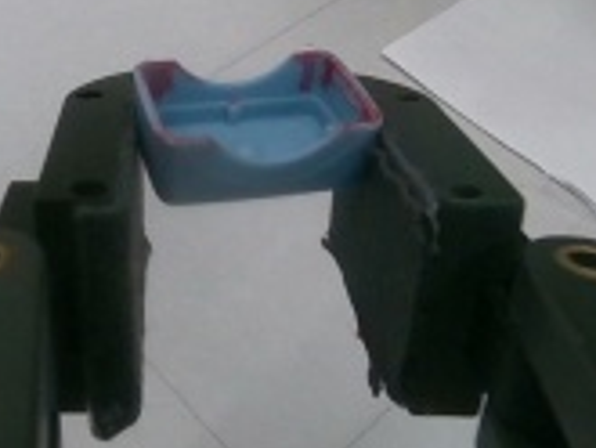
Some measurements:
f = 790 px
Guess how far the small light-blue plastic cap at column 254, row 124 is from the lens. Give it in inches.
around 3.3 in
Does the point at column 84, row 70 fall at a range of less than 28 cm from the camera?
yep
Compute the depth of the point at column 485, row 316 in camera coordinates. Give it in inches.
around 3.1 in
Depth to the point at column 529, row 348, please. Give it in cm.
around 7.1 cm
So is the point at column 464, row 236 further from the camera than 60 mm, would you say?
yep
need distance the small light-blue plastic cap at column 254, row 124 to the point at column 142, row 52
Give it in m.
around 0.137 m
